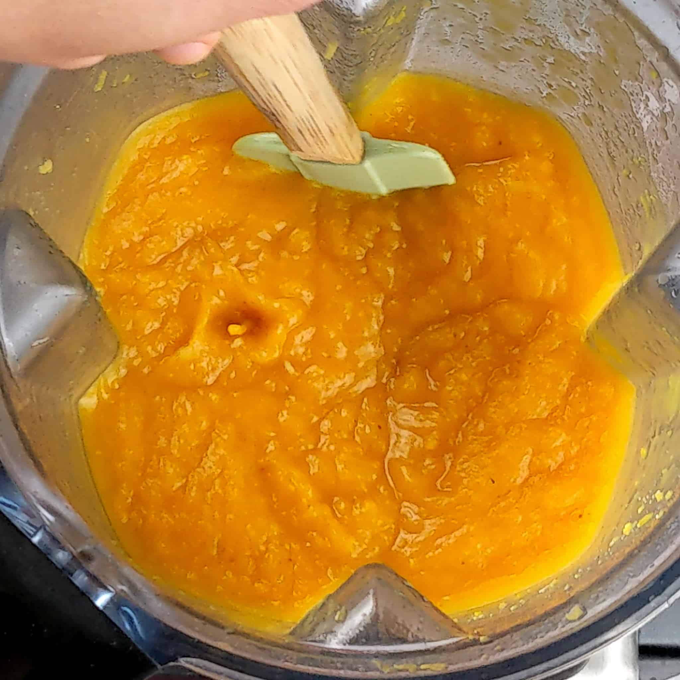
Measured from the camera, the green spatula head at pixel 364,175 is 282 millimeters away.
